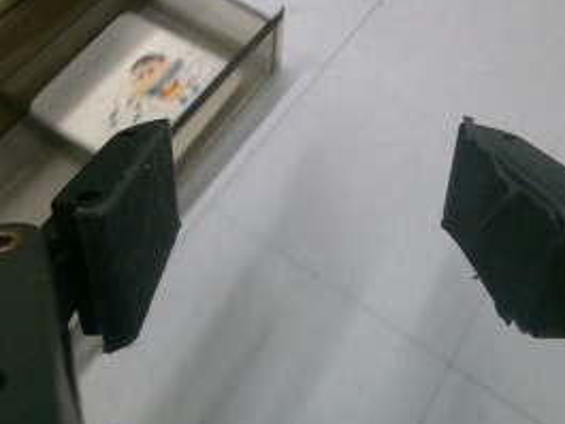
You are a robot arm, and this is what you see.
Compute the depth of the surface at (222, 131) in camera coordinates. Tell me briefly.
About 17.4 cm.
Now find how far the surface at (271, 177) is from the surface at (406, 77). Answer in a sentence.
It comes to 7.1 cm.
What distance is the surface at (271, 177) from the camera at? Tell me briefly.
Somewhere near 16.6 cm.
